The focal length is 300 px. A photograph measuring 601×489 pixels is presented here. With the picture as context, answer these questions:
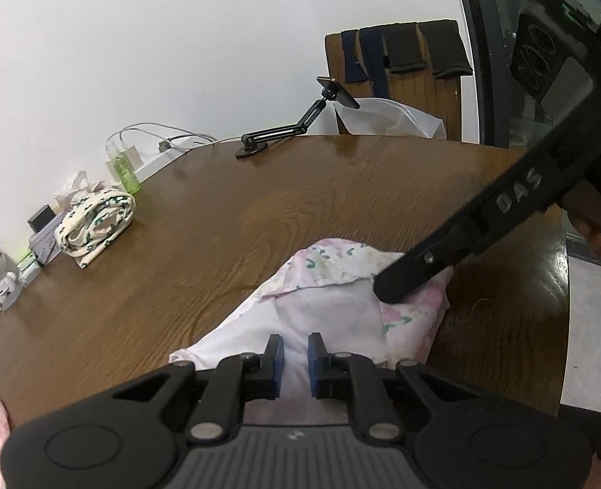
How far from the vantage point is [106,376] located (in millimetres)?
193

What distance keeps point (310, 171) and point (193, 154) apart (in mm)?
378

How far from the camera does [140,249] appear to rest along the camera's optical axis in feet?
1.129

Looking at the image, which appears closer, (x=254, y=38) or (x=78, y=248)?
(x=78, y=248)

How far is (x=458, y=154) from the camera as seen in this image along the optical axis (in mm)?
318

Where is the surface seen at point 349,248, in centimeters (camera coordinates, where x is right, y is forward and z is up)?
(3.2, 19.3, -0.2)

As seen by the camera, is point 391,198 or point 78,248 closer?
point 391,198

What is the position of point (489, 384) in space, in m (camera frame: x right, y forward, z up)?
(0.099, 0.122, -0.070)

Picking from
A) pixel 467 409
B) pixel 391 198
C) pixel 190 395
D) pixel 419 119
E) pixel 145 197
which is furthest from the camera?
pixel 419 119

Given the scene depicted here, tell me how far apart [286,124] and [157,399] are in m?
1.015

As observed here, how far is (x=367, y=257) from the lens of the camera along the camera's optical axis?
18.5cm

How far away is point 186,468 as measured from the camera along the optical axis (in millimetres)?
42

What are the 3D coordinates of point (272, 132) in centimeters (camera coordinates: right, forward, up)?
(-4.8, 50.7, 19.6)

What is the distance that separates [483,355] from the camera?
5.36 inches

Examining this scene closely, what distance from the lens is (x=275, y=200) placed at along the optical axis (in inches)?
13.13

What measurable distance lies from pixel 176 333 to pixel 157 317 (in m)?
0.035

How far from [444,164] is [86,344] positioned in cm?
42.2

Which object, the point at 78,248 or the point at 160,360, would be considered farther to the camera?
the point at 78,248

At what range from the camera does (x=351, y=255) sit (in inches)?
7.40

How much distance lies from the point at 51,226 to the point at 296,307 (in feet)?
1.876

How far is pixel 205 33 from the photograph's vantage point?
2.208 feet

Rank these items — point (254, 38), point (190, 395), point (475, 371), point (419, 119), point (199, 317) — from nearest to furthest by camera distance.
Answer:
point (190, 395)
point (475, 371)
point (199, 317)
point (419, 119)
point (254, 38)

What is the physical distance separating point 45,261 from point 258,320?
22.11 inches
